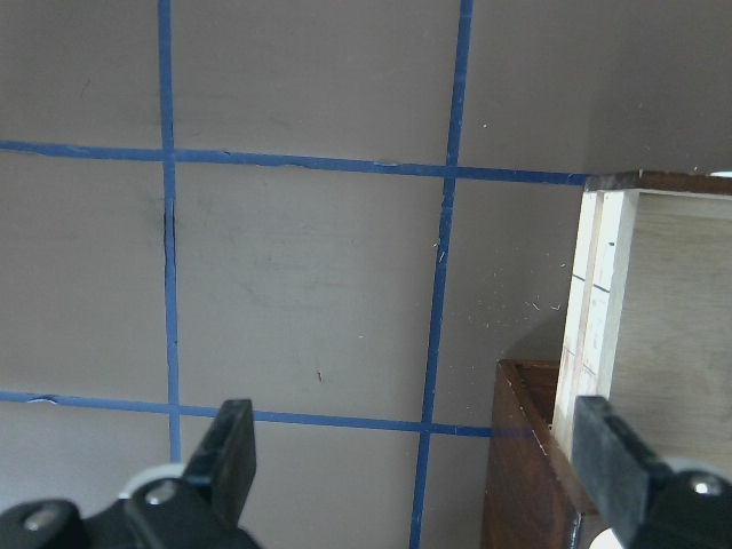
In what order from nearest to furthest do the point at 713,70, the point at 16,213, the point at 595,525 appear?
the point at 595,525 < the point at 713,70 < the point at 16,213

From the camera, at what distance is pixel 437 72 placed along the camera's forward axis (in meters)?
0.431

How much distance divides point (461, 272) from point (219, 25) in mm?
284

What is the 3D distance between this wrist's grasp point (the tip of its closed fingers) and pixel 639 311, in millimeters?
252

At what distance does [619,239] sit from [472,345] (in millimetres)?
214

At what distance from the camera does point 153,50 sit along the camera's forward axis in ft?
1.421

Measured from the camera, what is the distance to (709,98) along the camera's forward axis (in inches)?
16.91

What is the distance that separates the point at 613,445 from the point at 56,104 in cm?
49.1

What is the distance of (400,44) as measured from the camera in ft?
1.401

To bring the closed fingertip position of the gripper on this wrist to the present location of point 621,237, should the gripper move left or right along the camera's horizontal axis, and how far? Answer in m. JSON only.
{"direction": "right", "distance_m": 0.121}

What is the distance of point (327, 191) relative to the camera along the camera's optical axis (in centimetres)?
45.5

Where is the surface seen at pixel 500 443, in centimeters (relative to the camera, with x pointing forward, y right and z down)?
(45.6, 10.7, 14.5)

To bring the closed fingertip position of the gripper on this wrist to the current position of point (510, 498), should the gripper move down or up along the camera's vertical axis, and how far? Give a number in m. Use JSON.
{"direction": "down", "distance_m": 0.136}

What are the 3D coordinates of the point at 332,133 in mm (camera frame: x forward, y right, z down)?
(444, -35, -116)

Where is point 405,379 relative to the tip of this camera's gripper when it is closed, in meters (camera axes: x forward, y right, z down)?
(0.331, 0.016, 0.058)

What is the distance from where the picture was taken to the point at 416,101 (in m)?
0.436

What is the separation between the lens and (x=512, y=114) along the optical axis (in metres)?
0.436

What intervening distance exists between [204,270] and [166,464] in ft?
0.641

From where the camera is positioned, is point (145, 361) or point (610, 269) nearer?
point (610, 269)

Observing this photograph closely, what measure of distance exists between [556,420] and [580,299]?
0.091 metres

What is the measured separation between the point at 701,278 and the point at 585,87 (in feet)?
0.589

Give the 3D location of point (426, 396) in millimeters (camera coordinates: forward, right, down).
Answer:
(493, 47, 113)

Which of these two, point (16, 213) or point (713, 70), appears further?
point (16, 213)

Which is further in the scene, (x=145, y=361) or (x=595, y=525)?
(x=145, y=361)

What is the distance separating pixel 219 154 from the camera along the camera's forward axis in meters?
0.450

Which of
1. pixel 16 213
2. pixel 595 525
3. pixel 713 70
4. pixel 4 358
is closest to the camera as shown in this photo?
pixel 595 525

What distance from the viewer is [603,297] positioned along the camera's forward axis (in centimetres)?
30.0
